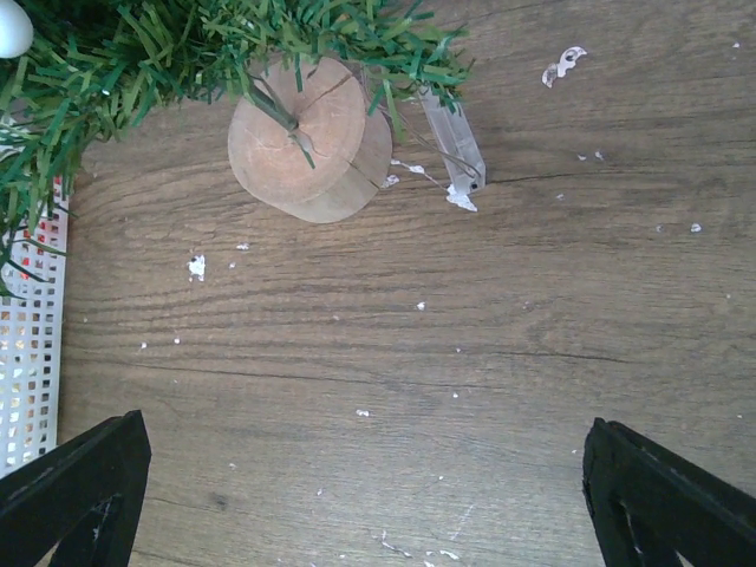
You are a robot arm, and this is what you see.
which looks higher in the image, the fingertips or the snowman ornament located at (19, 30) the snowman ornament located at (19, 30)
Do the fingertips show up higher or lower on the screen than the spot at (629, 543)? higher
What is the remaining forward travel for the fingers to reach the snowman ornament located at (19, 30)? ~6.2 cm
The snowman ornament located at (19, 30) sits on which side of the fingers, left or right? left
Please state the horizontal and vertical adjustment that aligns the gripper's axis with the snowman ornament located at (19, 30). left 9.4 cm, up 8.1 cm
